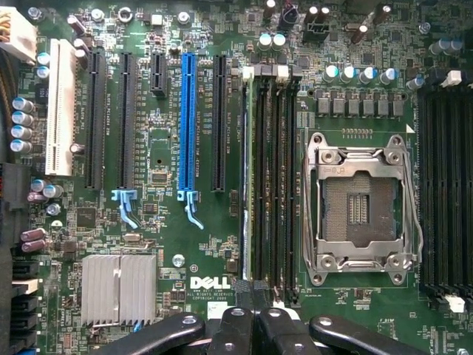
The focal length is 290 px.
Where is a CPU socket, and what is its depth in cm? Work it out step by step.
Location: (360, 218)
Endpoints: (361, 148), (362, 272)
Apparent span = sqrt((362 - 361)^2 + (272 - 148)^2) = 124 px
Physical span ≈ 8.3 cm
Distance = focal length * physical span / apparent span = 290 * 8.3 / 124 = 19.4 cm
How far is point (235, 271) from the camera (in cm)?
19.5
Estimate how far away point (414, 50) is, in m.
0.21
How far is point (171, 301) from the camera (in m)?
0.19
